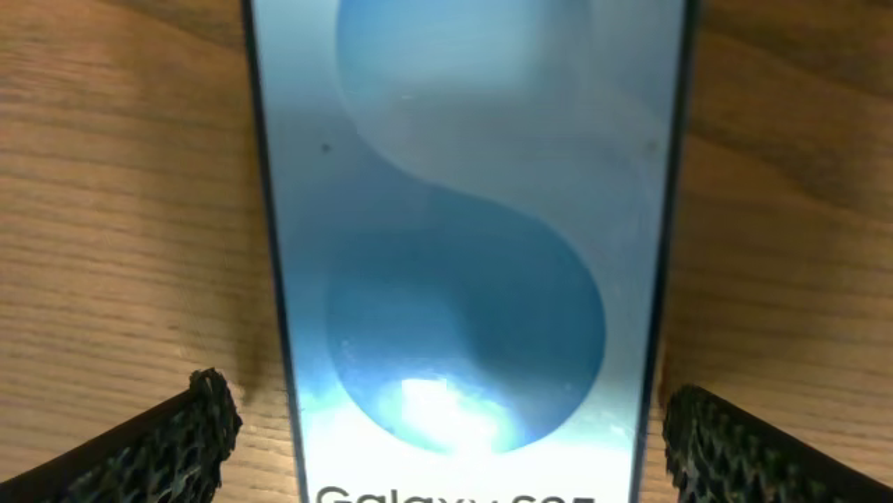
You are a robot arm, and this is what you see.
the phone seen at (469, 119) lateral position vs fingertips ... 0.004 m right
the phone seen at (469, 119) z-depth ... 0.080 m
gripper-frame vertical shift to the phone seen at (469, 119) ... 0.058 m up
